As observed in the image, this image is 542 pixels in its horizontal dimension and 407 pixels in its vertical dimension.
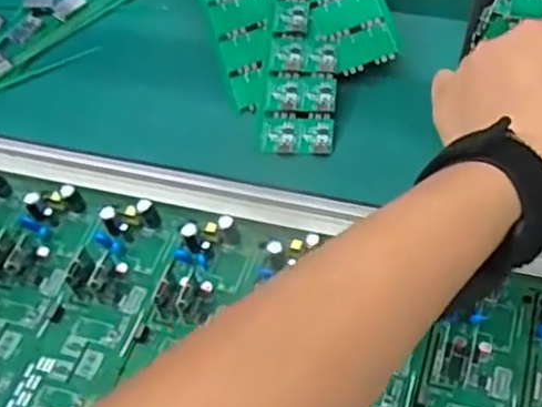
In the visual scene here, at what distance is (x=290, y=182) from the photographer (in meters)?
0.451

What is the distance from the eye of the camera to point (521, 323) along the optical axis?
0.368 metres

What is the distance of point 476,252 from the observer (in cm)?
27.4

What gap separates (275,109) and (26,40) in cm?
21.2

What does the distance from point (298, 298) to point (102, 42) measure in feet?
1.207

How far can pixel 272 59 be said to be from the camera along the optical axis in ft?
1.540

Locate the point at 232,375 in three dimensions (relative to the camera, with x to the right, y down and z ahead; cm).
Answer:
(-1.0, 4.7, 20.7)

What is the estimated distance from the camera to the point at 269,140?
1.473 ft

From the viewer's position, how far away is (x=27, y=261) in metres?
0.442

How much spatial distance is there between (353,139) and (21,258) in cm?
20.3

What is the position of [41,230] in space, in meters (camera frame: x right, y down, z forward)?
(-0.131, 0.015, 0.453)

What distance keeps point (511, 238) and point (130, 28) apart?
358 mm

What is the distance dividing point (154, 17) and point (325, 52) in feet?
0.484

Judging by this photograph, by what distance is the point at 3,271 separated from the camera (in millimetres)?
441

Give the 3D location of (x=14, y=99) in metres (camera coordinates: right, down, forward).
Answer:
(-0.175, -0.074, 0.539)

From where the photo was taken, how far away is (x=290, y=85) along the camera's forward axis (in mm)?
460

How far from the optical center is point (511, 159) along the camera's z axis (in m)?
0.279
